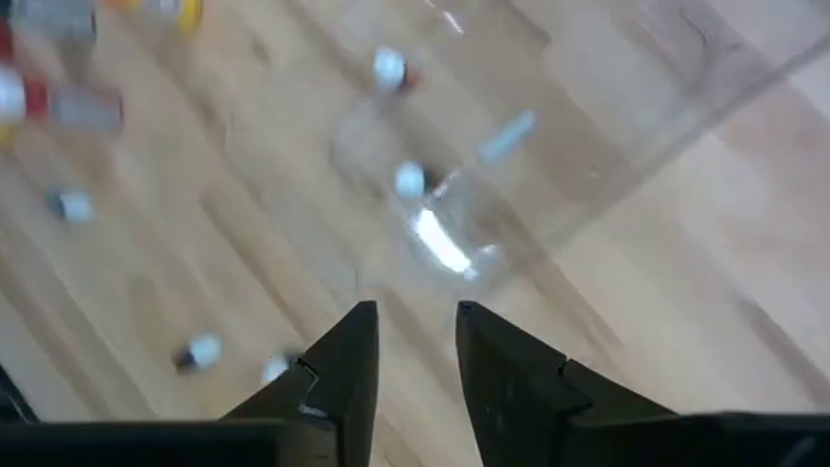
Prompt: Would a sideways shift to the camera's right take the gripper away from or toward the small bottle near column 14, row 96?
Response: away from

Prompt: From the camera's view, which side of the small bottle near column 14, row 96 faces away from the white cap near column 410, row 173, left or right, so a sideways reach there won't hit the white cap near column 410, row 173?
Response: left

